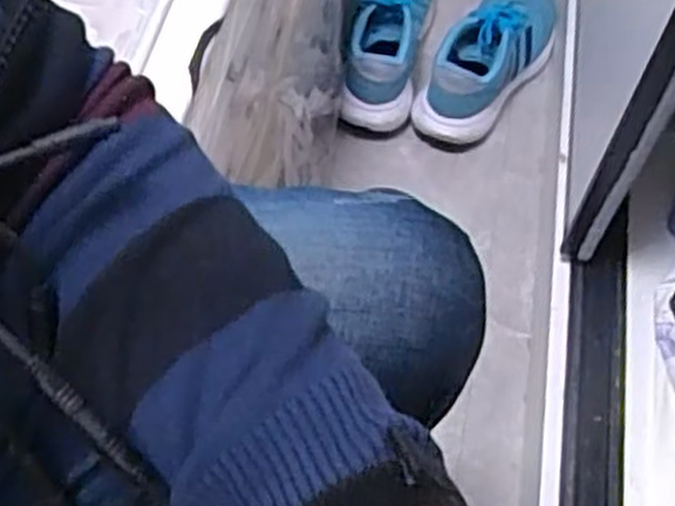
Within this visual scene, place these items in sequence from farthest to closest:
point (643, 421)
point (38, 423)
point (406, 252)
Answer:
point (643, 421) → point (406, 252) → point (38, 423)

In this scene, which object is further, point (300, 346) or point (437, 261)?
point (437, 261)

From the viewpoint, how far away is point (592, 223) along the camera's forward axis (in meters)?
0.873

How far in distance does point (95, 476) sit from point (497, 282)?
2.511 ft

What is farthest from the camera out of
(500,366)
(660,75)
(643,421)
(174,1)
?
(500,366)

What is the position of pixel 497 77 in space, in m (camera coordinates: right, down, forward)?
(0.204, -0.225, 1.173)

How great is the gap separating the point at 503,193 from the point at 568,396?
343mm

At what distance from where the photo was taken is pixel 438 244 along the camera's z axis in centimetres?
43.2

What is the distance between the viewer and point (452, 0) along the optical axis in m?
1.362

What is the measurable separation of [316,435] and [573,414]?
0.635m

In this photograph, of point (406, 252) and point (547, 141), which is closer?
point (406, 252)

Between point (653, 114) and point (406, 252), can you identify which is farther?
point (653, 114)

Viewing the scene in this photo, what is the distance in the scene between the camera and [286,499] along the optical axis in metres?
0.277

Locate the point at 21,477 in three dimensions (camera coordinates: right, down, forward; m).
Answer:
(-0.136, 0.097, 0.374)

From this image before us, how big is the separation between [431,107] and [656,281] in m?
0.374

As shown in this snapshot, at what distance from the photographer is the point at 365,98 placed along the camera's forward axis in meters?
1.159

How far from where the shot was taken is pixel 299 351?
30.3 cm

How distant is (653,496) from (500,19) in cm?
64.7

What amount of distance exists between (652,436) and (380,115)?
1.713ft

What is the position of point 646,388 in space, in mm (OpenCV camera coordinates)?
(297, 131, 888)

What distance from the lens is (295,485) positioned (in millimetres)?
277

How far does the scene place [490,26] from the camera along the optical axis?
1.183 m

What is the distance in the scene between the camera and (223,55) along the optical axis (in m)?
0.655
